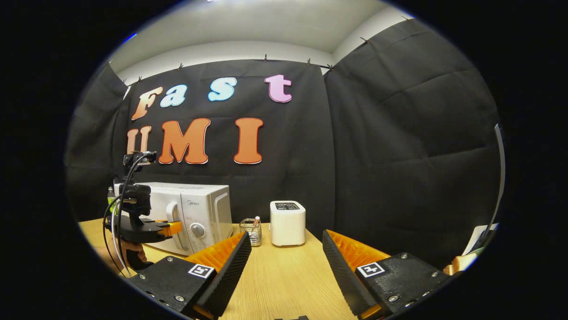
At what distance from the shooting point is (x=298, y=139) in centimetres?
88.7

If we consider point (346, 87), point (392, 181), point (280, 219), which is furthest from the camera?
point (346, 87)

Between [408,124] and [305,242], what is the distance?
0.705 metres

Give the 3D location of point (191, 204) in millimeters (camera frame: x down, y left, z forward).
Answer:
(122, 230, 308)

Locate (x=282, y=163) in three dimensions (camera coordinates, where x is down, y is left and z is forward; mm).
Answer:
(22, 8, 842)

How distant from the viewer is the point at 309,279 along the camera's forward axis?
0.806 ft

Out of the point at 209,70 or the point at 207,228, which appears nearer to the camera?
the point at 207,228

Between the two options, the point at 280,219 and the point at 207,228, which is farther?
the point at 280,219

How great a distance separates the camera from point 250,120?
32.91 inches

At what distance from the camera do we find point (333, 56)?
190.3cm

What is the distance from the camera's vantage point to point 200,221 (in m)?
0.306

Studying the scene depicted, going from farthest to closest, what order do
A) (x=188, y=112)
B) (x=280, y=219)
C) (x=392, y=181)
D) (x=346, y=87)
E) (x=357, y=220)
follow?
(x=346, y=87)
(x=188, y=112)
(x=357, y=220)
(x=392, y=181)
(x=280, y=219)

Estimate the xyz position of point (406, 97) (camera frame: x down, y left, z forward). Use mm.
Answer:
(-339, -563, 466)

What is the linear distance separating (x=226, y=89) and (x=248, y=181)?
682 mm

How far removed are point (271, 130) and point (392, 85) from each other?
75.3cm

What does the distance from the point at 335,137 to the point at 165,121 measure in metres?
1.135

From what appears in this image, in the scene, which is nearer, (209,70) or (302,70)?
(209,70)

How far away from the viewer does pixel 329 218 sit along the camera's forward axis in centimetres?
80.8

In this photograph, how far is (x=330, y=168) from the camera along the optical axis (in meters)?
0.872

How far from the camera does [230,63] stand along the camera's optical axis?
892mm

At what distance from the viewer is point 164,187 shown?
1.223 ft

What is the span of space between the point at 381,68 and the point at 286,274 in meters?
1.136

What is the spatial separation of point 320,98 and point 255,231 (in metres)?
0.993
